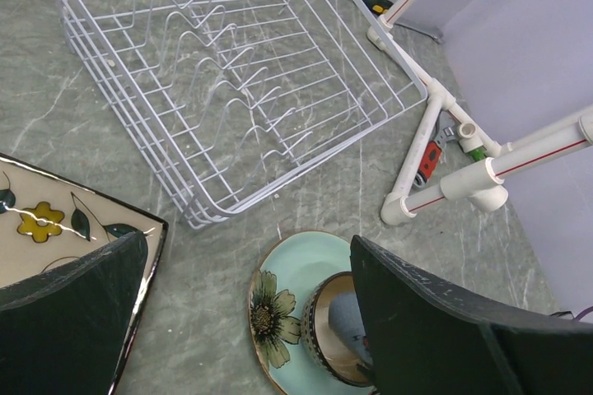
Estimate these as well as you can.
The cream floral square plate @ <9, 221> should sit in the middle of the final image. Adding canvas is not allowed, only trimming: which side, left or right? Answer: right
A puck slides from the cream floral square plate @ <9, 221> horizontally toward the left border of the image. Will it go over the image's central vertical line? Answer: no
